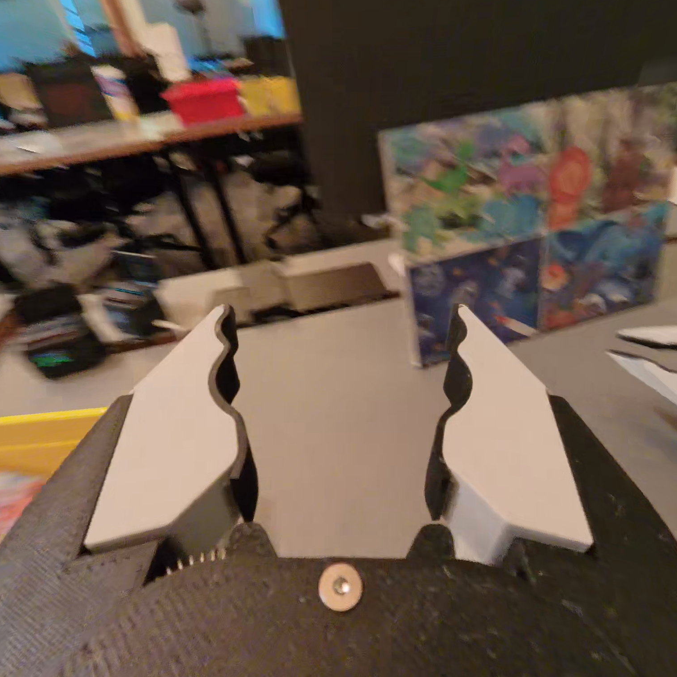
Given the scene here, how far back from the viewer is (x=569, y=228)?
361 millimetres

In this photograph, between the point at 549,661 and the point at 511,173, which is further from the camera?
the point at 511,173

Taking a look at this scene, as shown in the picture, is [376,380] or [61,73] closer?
[376,380]

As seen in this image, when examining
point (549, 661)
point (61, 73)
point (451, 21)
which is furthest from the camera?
point (61, 73)

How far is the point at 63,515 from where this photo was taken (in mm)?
64

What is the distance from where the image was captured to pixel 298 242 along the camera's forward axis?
2.318 meters

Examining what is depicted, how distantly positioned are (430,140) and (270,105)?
1.398 metres

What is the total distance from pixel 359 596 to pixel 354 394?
31.8 centimetres

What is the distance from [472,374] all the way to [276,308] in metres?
0.401

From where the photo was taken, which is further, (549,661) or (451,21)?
(451,21)

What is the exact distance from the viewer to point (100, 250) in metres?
2.617

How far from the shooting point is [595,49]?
13.18 inches

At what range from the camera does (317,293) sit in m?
0.523

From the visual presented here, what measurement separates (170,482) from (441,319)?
33.0cm

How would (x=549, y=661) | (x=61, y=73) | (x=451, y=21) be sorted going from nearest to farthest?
(x=549, y=661) < (x=451, y=21) < (x=61, y=73)

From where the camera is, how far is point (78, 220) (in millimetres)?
1792

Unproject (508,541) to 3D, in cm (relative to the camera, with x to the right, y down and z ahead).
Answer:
(2.9, 3.5, 6.1)

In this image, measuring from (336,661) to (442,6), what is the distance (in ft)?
1.392

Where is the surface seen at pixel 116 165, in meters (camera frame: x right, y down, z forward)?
(-0.901, -0.703, 1.498)

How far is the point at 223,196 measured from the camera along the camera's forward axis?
1.879 m

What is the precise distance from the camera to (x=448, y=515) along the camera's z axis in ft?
0.240

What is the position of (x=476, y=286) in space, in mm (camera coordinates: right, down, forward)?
(140, -52, 362)

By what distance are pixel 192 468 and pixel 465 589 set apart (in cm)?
5.2
